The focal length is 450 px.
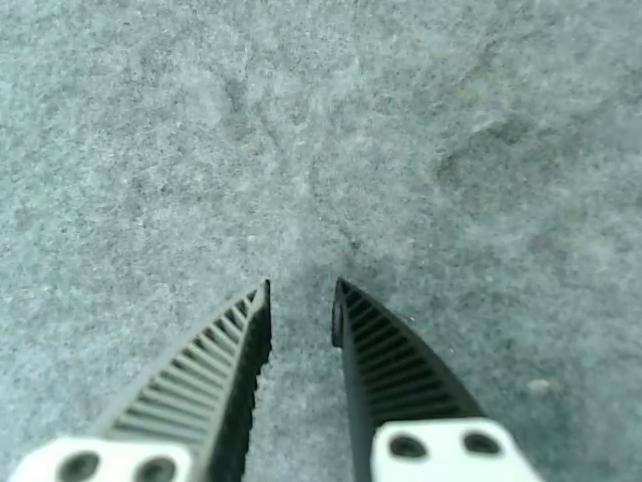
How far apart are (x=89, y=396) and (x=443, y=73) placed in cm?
15.6

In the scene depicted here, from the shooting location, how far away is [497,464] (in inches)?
2.93

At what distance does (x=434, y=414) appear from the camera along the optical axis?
0.088m

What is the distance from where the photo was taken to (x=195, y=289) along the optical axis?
5.75 inches

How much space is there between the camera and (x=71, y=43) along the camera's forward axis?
168mm

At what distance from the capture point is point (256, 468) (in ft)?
0.438

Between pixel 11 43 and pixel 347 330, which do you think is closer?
pixel 347 330

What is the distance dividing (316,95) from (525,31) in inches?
2.98

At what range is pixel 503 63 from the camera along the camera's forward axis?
155 millimetres

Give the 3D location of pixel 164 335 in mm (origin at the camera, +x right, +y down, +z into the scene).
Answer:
(-50, 29, 144)

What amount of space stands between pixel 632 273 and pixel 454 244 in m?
0.054

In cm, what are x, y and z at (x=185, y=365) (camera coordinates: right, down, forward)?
(-2.8, 2.5, 9.5)

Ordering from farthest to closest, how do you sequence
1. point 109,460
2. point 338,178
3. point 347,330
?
point 338,178 > point 347,330 > point 109,460

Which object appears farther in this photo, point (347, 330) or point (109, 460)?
point (347, 330)

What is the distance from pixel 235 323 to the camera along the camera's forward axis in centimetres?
11.2

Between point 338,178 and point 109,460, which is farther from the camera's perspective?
point 338,178

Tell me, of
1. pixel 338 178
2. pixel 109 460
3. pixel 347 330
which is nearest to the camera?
pixel 109 460

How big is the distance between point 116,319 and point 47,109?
0.267 feet

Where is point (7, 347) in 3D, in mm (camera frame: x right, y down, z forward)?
(-101, 33, 147)

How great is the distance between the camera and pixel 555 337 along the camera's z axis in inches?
5.33

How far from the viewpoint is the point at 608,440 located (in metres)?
0.129

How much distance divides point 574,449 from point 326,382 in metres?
0.073

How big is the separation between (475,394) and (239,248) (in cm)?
8.5
